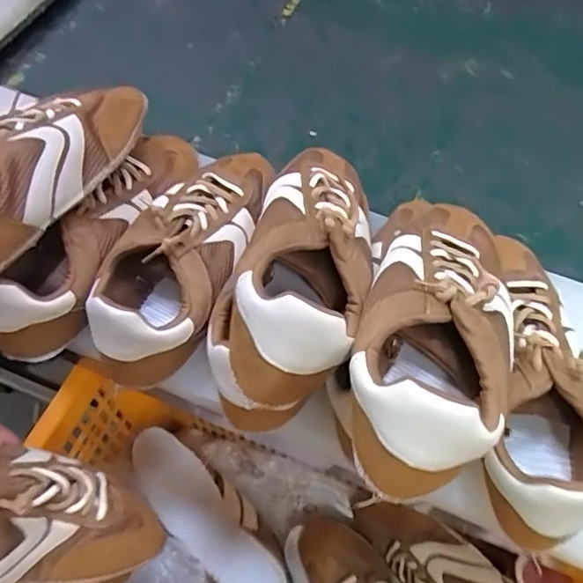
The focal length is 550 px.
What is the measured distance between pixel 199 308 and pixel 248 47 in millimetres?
477

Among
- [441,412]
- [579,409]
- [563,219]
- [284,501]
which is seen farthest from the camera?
[284,501]

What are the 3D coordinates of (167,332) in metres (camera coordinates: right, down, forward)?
(-0.092, 0.030, 0.410)

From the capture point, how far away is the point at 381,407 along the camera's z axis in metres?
0.308

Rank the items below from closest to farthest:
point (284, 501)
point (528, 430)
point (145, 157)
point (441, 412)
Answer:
point (441, 412)
point (528, 430)
point (145, 157)
point (284, 501)

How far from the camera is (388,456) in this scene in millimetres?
312

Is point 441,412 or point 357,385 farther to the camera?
point 357,385

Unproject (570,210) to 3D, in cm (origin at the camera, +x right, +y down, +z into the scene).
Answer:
(31.3, -9.0, 62.2)

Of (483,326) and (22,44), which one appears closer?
(483,326)

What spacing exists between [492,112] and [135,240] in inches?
19.38

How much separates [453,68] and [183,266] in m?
0.489

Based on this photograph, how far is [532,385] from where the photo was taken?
0.398 metres

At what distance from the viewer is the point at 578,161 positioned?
0.645 m

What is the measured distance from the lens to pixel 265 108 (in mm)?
679

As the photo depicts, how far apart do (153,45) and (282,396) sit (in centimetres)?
58.9

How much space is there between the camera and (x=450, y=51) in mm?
743

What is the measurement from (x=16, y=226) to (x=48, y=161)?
0.062m

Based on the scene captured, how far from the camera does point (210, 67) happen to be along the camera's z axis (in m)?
0.727

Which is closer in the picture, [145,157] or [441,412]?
[441,412]

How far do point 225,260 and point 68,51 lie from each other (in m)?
0.464

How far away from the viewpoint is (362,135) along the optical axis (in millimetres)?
659

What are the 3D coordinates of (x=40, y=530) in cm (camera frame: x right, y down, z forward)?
(-19.5, 18.5, 42.9)

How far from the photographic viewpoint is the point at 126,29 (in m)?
0.759
